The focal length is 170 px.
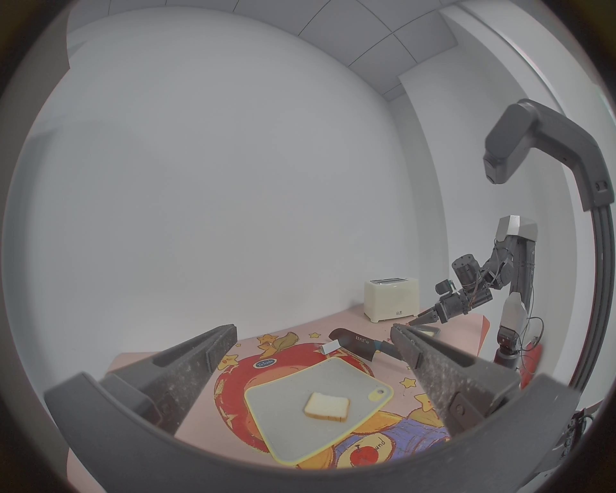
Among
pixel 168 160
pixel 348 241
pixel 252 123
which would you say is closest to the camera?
pixel 168 160

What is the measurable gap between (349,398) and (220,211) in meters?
0.597

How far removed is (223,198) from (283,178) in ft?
0.796

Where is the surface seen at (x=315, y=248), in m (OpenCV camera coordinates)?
(0.023, 0.015, 0.723)

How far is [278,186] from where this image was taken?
62.5cm

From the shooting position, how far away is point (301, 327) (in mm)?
605

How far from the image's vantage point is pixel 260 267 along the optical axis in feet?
1.887

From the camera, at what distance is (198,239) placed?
0.457 meters

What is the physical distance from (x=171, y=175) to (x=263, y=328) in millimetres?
591

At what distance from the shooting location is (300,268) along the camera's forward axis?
674mm

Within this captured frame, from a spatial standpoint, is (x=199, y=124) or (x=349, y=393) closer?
(x=349, y=393)

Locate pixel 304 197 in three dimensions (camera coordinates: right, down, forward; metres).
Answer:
(-0.023, -0.197, 0.698)

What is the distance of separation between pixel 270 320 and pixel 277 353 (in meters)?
0.176

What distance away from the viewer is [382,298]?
62.0 cm

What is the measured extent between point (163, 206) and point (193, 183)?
114mm

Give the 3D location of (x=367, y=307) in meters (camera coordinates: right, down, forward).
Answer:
(0.232, 0.251, 0.648)

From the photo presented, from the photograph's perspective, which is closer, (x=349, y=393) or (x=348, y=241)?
(x=349, y=393)

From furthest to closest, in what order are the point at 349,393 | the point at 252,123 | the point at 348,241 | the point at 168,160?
the point at 348,241
the point at 252,123
the point at 168,160
the point at 349,393

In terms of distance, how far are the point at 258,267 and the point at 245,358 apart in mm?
294

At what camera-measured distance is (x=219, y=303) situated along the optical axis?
1.591ft

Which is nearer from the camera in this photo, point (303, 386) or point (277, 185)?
point (303, 386)

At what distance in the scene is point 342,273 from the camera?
0.818 m

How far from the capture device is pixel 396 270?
45.68 inches
